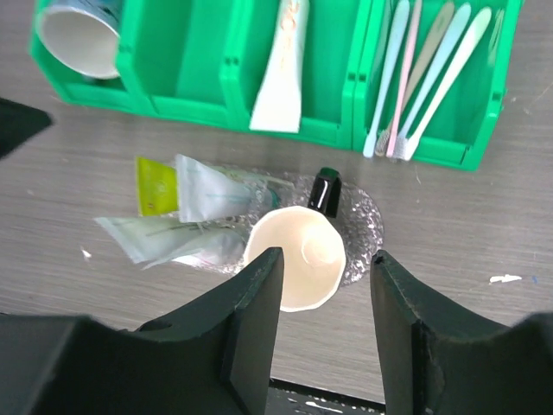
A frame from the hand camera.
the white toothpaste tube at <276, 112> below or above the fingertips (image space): Above.
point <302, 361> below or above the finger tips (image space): Below.
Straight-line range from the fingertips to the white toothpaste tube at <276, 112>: 25.1 centimeters.
